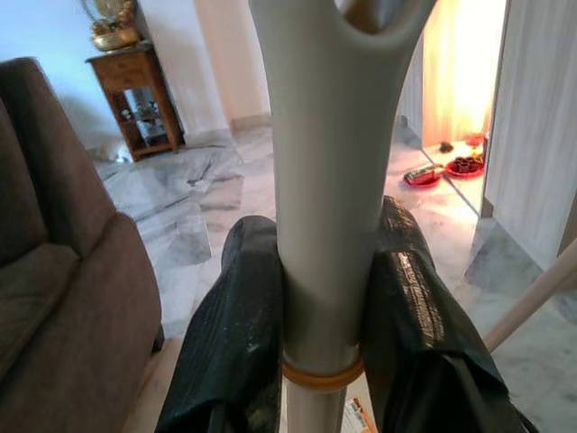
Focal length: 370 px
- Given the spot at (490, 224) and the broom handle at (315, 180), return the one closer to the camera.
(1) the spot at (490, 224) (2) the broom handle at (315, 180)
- 2
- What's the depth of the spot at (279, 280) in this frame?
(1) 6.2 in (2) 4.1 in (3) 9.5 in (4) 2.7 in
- 4
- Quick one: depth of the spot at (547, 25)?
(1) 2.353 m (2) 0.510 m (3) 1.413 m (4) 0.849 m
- 4
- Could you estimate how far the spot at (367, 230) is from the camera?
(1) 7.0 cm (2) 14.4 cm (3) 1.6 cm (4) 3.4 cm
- 1
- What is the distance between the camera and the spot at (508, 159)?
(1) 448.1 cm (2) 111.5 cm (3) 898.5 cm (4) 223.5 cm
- 2
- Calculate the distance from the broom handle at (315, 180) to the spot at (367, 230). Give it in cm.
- 1.5 cm.
